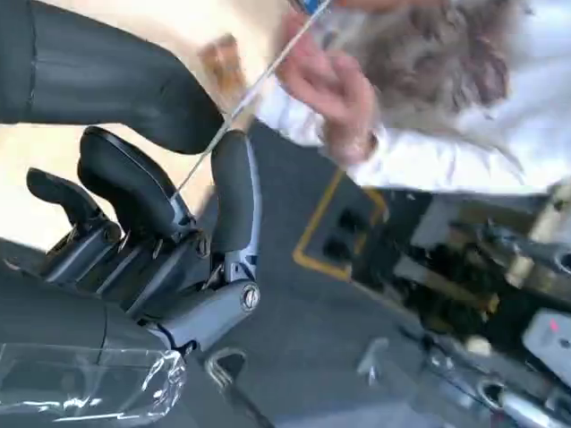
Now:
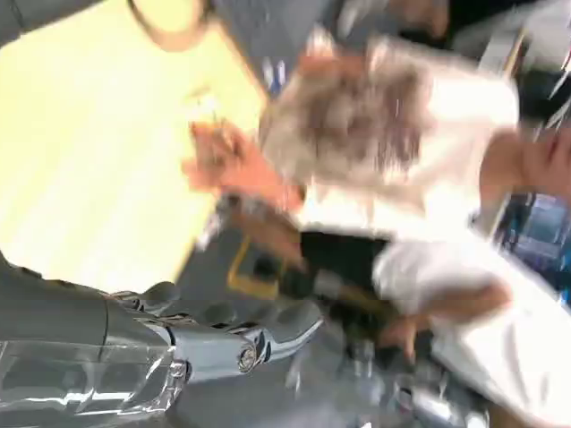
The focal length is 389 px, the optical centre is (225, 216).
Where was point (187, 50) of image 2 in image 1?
out of view
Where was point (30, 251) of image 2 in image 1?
[7, 193]
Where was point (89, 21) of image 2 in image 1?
out of view
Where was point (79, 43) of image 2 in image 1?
out of view
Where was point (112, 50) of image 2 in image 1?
out of view
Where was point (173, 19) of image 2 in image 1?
out of view
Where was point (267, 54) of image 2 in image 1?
out of view
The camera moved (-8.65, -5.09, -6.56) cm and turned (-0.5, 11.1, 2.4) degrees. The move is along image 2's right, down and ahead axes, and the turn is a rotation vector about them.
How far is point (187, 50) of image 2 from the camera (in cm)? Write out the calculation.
Match in image 1: out of view, so can't triangulate
Depth ≈ 47.0 cm
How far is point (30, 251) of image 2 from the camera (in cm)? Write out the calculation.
Match in image 1: (7, 193)
Lens distortion: small
Without the rotation = (7, 193) rotated by (0.5, -11.1, -2.4) degrees = (-107, 198)
Shift in x = -107 − 30 = -137 px
Pixels from centre = -107 − 225 = -332 px
Depth = (focal length × move right − pixels from centre × move ahead) / shift = (389 × (-8.65) − (-332) × (-6.56)) / (-137) = (-3364.85 − 2177.92) / (-137) = -5542.77 / (-137) = 40.5 cm
